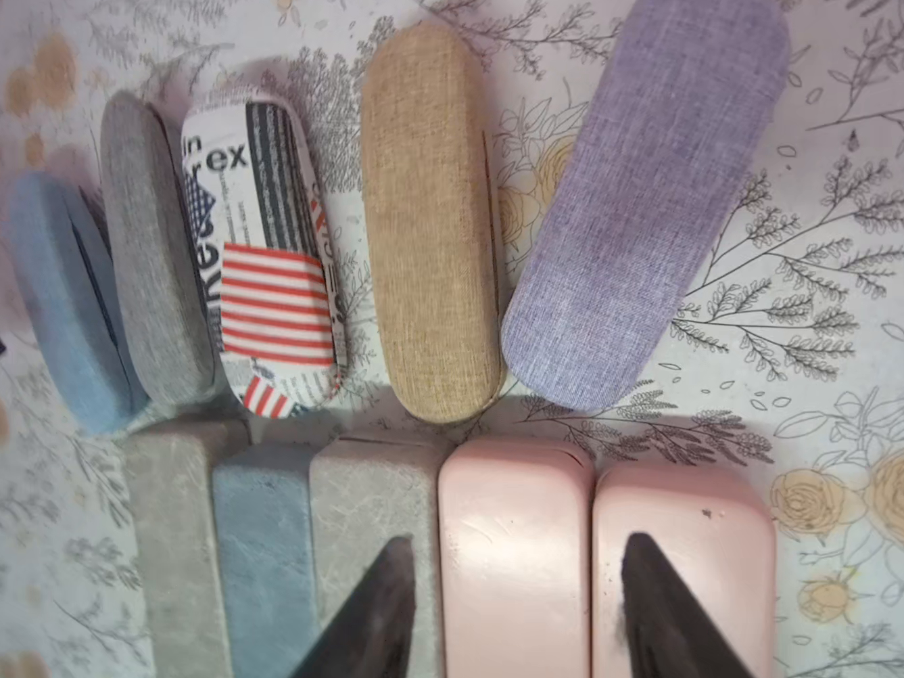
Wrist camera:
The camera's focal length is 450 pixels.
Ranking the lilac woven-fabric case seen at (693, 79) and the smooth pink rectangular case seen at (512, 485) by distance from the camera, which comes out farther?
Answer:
The smooth pink rectangular case is further away.
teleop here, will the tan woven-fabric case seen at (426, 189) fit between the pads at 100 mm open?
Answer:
Yes
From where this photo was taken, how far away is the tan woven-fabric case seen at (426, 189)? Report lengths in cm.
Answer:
It's about 19.6 cm away.
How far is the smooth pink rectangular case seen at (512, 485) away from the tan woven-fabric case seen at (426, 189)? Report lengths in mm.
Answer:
126 mm or so.
